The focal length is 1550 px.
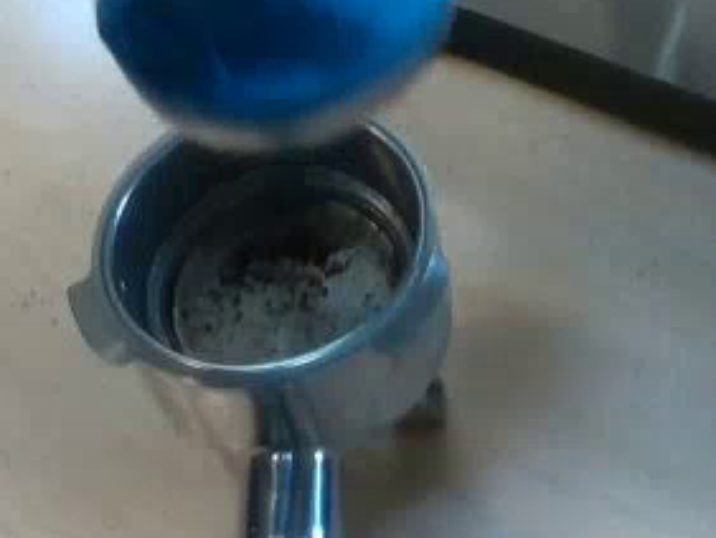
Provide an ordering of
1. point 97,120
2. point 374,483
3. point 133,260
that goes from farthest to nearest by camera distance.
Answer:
point 97,120
point 374,483
point 133,260

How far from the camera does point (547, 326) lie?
0.32m

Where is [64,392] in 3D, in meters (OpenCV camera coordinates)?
(-0.062, 0.026, 0.332)

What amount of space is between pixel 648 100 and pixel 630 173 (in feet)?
0.08

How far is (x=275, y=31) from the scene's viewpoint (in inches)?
7.94

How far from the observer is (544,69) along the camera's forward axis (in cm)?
37.3

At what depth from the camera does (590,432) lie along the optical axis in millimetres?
303

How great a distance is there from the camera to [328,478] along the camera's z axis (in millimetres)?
265

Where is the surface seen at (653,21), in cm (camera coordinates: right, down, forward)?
(6.1, -5.1, 32.0)

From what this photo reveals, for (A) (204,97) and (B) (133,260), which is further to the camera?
(B) (133,260)

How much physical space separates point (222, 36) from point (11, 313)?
0.16 m

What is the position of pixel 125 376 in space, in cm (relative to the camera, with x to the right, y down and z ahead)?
(-5.0, 2.3, 33.2)

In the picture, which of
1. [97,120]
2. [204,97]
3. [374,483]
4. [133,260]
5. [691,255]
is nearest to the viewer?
[204,97]

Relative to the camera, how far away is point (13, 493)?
31.7 cm

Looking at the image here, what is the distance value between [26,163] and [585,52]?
138mm

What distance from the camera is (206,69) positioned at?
0.20 metres

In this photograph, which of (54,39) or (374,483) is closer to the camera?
(374,483)

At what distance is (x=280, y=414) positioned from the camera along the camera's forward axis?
257mm

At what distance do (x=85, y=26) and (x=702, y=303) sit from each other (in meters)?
0.18

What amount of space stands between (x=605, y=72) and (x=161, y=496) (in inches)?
5.52

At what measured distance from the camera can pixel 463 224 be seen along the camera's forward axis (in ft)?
1.13
